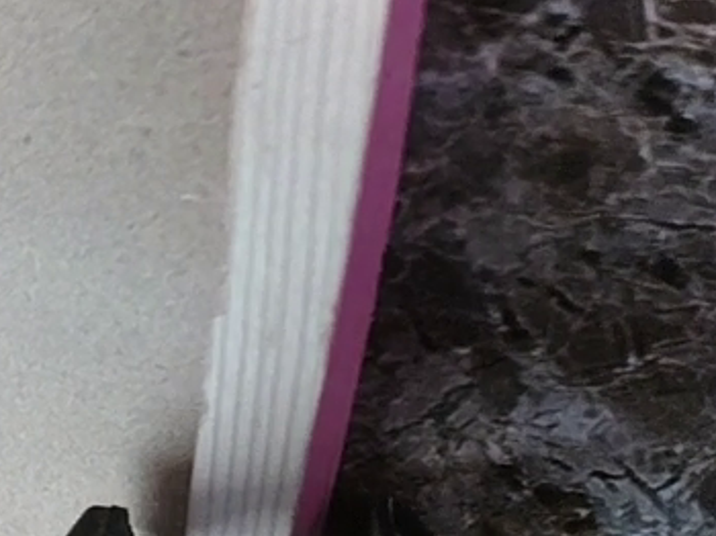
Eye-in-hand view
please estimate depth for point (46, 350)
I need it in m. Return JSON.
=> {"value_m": 0.101}
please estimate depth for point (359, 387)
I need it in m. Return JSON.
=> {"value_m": 0.097}
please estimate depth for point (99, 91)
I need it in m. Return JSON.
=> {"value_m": 0.086}
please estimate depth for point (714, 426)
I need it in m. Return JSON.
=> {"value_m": 0.085}
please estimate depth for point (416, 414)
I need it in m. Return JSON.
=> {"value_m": 0.096}
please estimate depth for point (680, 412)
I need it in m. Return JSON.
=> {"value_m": 0.085}
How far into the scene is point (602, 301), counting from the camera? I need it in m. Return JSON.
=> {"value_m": 0.084}
